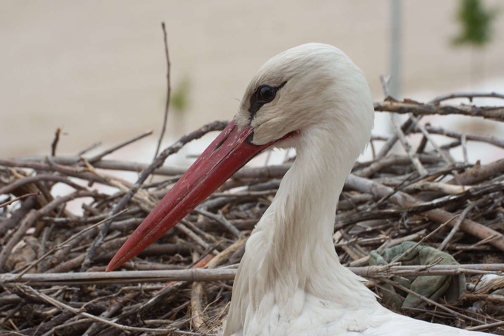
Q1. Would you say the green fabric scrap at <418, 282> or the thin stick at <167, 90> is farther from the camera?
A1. thin stick

